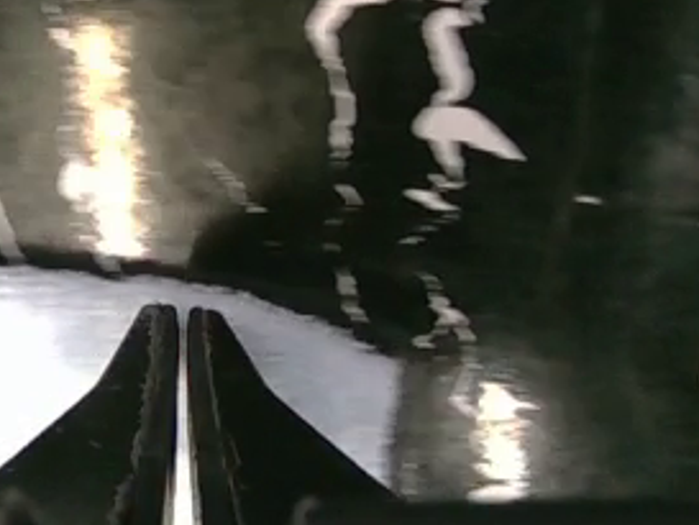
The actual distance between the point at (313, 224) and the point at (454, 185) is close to twenty-one millimetres.
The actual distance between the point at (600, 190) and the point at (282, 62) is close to forty-six millimetres.
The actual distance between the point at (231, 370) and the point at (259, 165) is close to forty millimetres.
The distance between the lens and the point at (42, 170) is one hundred fifty millimetres.
